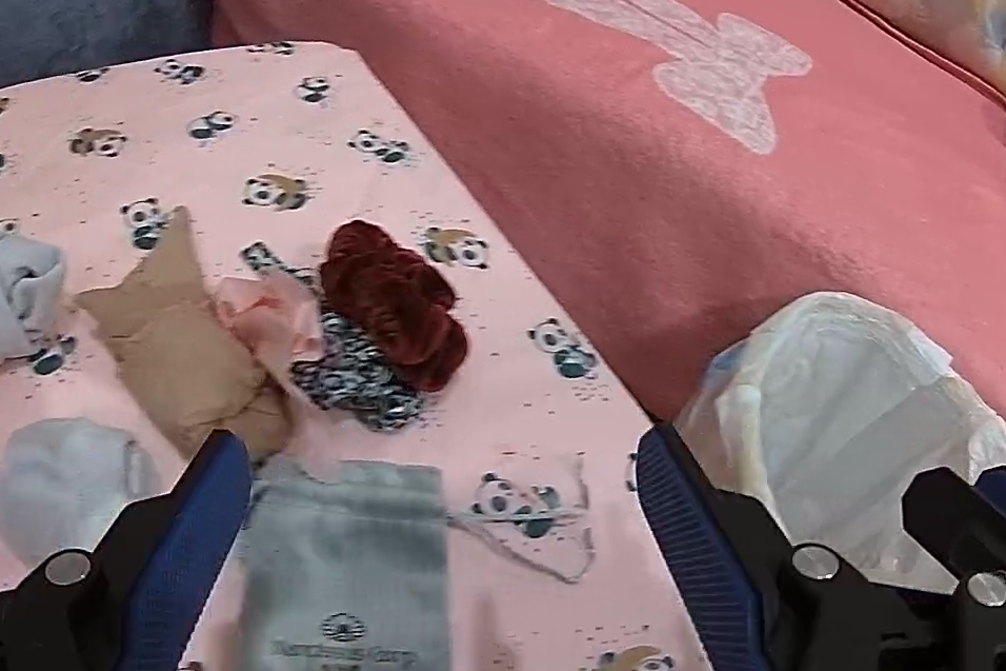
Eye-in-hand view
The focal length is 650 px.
**Which has the larger depth value, the tan paper wad or the grey drawstring pouch?**
The tan paper wad.

**What's the span of the dark red scrunchie along its longest direction? Use metres.**
~0.08 m.

**Between the tan paper wad located at column 179, row 344 and the grey drawstring pouch located at column 342, row 587, what's the distance? Use metres.**
~0.11 m.

